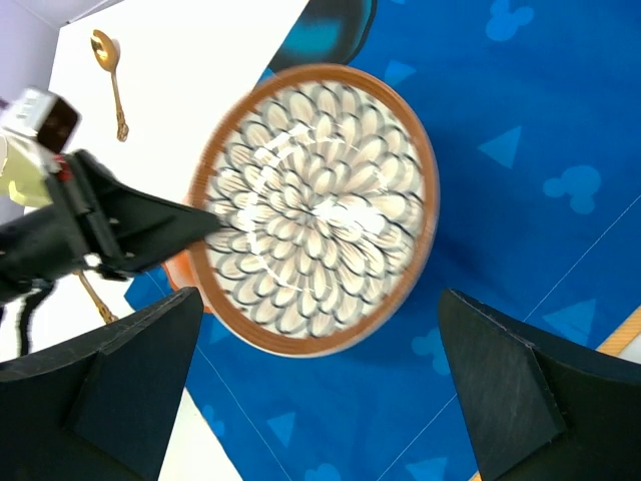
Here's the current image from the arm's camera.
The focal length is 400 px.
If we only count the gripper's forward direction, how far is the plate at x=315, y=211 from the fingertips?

13 cm

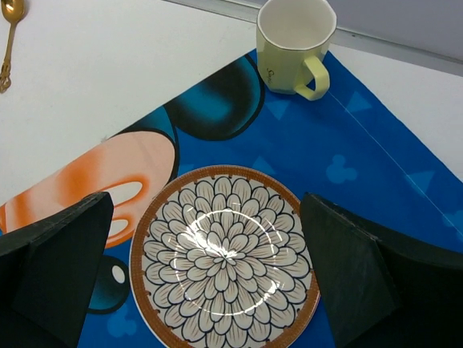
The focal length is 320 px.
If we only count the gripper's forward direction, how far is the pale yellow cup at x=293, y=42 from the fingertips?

25 cm

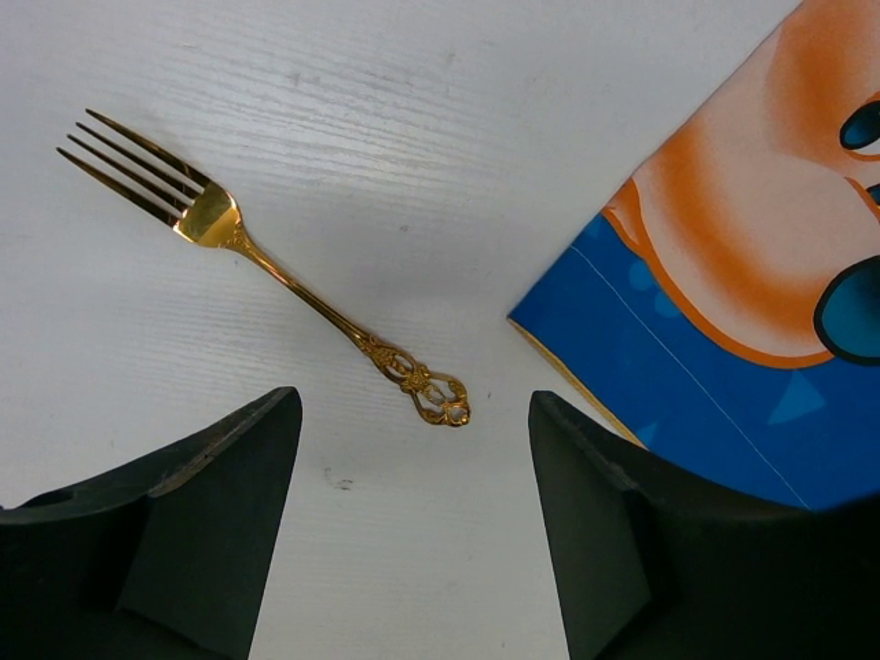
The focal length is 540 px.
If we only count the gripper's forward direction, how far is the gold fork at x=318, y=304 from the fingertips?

8 cm

